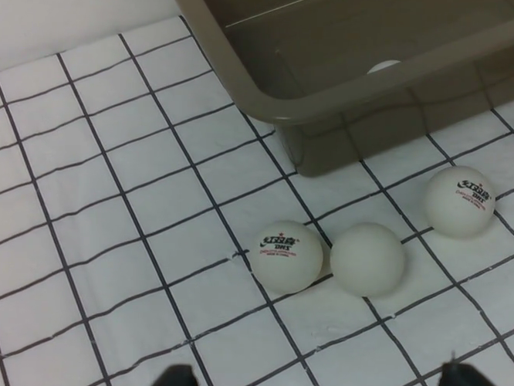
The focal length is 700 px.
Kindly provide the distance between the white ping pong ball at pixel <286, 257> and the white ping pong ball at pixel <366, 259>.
0.041 m
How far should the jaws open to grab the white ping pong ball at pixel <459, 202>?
0.038 m
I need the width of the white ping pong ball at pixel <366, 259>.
0.040 m
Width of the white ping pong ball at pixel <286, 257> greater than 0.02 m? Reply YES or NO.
YES
